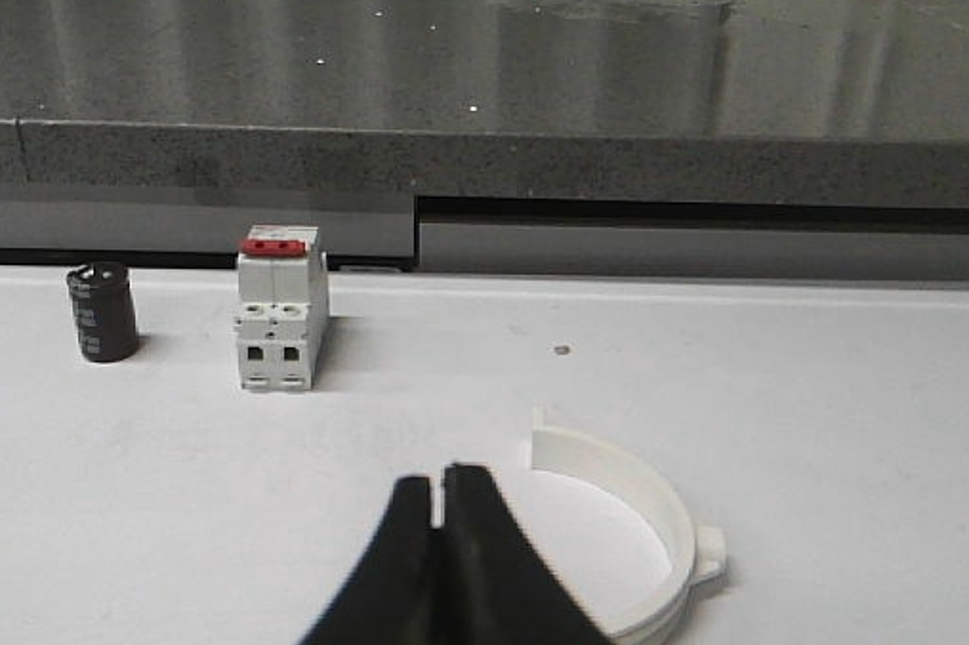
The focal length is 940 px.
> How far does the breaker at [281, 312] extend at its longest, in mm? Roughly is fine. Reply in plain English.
Lengthwise, the breaker at [281, 312] comes in at around 83 millimetres.
